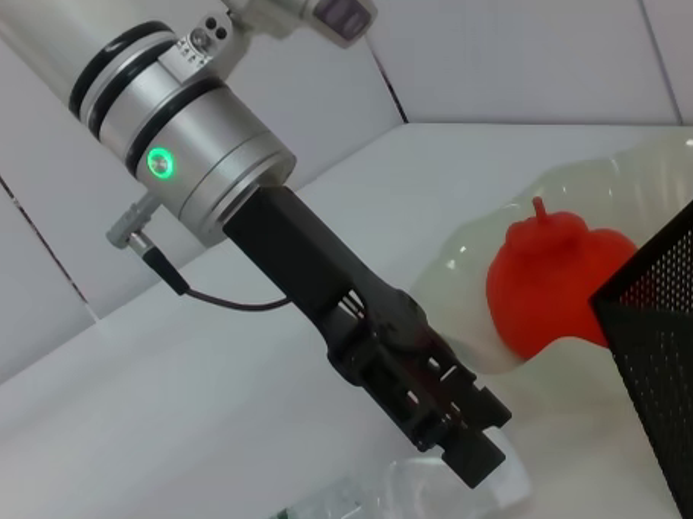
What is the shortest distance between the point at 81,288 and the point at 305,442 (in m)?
0.47

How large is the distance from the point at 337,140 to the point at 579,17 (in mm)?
363

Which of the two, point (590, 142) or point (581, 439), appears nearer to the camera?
point (581, 439)

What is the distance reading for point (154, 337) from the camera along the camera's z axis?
82.4 cm

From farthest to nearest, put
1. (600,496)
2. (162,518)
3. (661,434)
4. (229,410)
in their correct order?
(229,410) > (162,518) > (600,496) > (661,434)

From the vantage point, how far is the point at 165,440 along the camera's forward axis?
2.087 feet

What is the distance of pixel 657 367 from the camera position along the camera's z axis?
31.4 centimetres

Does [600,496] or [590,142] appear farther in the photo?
[590,142]

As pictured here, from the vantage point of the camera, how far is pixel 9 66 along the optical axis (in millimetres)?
882

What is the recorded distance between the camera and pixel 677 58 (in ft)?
2.19

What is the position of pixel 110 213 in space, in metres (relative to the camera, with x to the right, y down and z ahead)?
(-0.241, -0.046, 0.946)

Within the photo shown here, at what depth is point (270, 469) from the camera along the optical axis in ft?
1.78

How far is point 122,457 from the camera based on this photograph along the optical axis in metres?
0.65

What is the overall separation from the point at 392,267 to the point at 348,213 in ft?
0.54

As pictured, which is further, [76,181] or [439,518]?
[76,181]

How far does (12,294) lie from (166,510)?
1.449ft

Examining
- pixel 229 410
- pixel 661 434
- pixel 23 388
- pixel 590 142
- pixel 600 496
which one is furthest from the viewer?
pixel 23 388

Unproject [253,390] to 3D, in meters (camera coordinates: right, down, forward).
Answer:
(-0.065, 0.092, 0.642)

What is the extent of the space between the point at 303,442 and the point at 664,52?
38.4 cm

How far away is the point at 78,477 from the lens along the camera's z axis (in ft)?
2.13

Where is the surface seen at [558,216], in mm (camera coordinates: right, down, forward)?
(111, -22, 485)

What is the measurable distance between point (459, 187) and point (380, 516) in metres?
0.46

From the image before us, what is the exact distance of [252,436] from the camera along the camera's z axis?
1.926 feet
